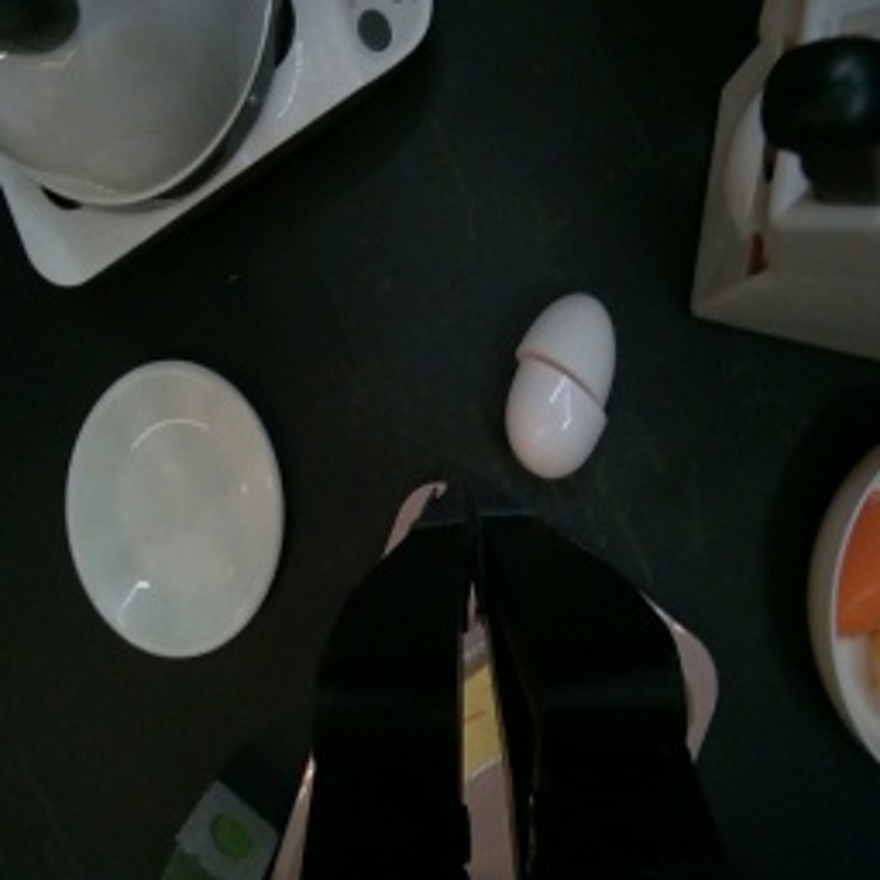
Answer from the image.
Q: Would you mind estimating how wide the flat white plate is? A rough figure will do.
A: 10 centimetres
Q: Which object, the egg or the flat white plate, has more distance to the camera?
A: the flat white plate
